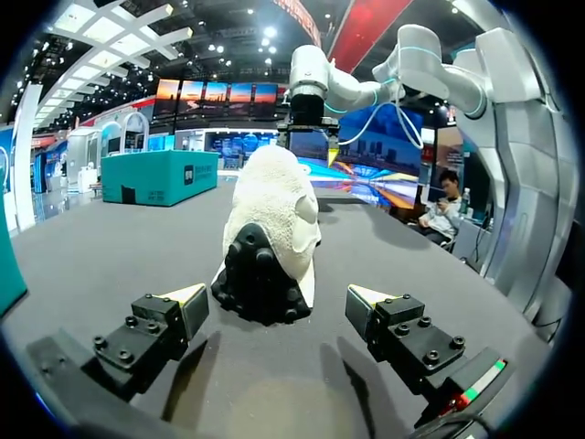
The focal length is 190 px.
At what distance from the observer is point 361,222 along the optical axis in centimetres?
43.2

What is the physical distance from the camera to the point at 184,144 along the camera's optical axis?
533.4 cm

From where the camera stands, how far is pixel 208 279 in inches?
7.06

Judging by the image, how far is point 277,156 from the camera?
0.401 feet

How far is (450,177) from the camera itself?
54.30 inches

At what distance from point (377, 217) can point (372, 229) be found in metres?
0.14

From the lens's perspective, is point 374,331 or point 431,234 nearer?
point 374,331

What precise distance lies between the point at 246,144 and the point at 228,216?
19.108ft

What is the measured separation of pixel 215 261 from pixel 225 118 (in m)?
6.28

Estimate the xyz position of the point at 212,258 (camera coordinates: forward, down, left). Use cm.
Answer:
(22.1, 4.8, 8.9)

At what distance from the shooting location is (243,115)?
17.623 feet

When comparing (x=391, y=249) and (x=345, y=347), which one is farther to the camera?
(x=391, y=249)

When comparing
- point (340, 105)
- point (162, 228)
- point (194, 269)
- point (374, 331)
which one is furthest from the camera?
point (340, 105)

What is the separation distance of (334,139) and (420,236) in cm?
29.0

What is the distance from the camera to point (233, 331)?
4.74 inches

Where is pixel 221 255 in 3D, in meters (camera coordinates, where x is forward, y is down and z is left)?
(0.232, 0.046, 0.081)

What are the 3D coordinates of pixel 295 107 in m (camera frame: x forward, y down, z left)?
(0.345, -0.225, -0.020)

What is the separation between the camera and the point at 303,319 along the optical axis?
0.461 ft

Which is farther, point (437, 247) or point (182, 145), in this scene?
point (182, 145)

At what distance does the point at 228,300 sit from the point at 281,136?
0.36m

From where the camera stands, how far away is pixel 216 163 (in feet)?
2.30

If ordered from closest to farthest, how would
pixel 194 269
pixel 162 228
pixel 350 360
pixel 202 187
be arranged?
pixel 350 360 < pixel 194 269 < pixel 162 228 < pixel 202 187

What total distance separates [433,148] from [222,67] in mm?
6918
